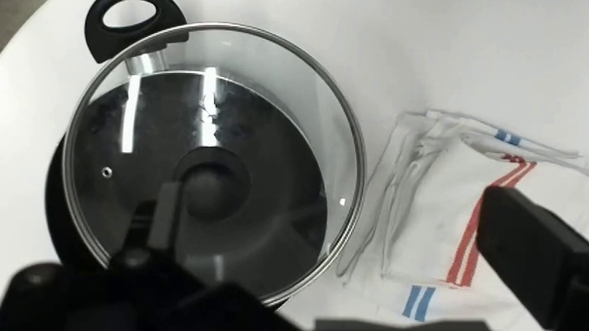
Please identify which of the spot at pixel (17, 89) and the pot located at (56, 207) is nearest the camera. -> pot located at (56, 207)
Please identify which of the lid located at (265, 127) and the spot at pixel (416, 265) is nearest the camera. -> lid located at (265, 127)
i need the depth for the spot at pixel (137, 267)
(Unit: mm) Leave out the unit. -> 110
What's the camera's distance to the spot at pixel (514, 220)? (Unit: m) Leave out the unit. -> 0.150
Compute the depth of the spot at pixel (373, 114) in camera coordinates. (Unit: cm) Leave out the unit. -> 54.4
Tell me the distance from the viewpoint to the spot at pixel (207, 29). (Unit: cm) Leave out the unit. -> 40.7
